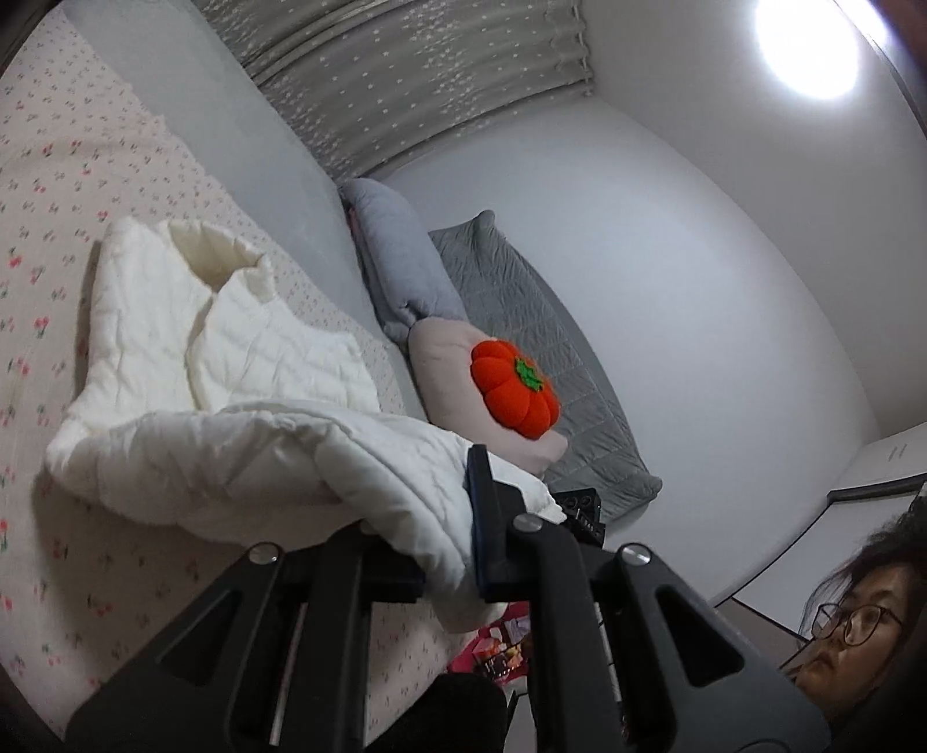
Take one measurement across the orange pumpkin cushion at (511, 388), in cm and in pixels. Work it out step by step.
True size ~ 35.7 cm
Endpoints: (479, 342), (544, 433)
Size in pixels = sqrt((544 - 479)**2 + (433 - 342)**2) = 112 px
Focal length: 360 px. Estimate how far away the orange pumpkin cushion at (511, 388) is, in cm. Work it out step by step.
Depth = focal length * true size / size in pixels = 360 * 35.7 / 112 = 114.8 cm
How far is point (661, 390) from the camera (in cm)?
133.1
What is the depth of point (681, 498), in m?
1.116
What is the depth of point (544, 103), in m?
2.383
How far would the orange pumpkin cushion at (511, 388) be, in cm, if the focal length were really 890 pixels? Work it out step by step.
Depth = focal length * true size / size in pixels = 890 * 35.7 / 112 = 283.7 cm
